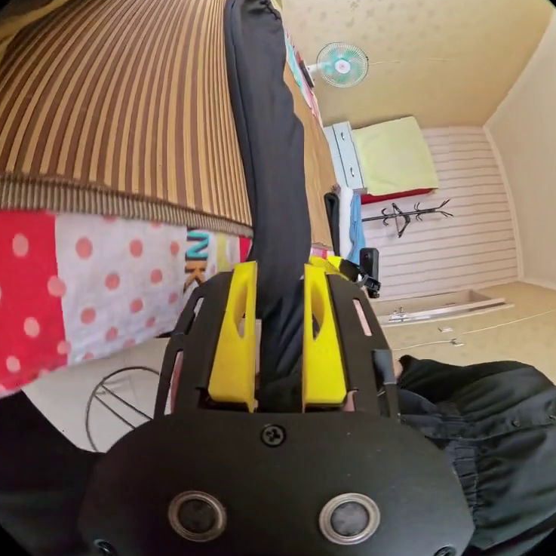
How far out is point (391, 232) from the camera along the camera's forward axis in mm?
3187

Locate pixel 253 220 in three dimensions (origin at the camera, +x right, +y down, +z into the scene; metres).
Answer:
(-0.037, -0.087, 0.316)

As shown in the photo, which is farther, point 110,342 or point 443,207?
point 443,207

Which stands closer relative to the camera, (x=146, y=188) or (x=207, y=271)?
(x=146, y=188)

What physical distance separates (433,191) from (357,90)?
1.974 meters

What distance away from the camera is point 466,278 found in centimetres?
276.0

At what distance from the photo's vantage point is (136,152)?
13.1 centimetres

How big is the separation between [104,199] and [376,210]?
3.720 m

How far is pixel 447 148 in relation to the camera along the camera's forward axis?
2.457 meters

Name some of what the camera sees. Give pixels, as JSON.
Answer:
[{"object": "striped bamboo mat", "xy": [113, 96]}]

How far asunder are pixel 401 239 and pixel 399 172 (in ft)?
3.589

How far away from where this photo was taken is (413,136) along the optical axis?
94.73 inches

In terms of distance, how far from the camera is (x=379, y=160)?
8.940 feet

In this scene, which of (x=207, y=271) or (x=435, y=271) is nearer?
(x=207, y=271)

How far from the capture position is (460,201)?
8.448 feet

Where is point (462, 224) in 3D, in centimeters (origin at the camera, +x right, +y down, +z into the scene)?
(304.8, -86.3, 263.8)

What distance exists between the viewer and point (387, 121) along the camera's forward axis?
2478 millimetres

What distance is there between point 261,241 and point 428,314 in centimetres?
284.6
